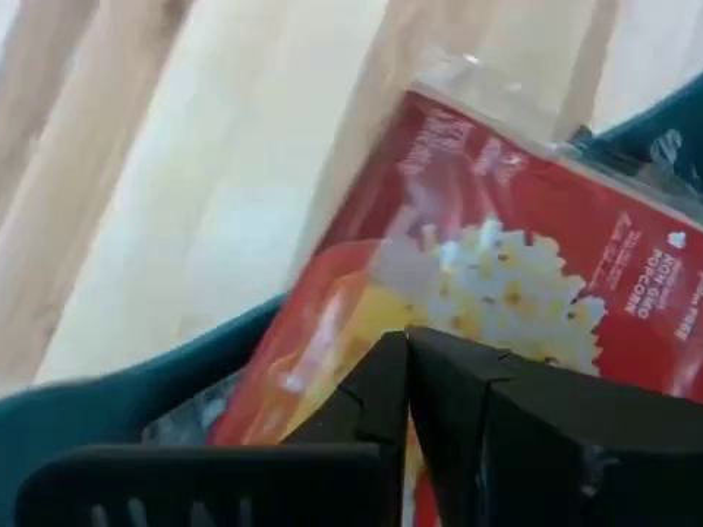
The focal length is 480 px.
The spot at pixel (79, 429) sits 4.7 in from the camera.
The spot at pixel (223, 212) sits 8.2 in from the camera.
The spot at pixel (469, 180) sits 4.5 in from the camera.
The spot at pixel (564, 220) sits 4.5 in from the camera.
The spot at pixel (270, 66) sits 8.3 in from the camera.
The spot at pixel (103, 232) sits 8.1 in from the camera.
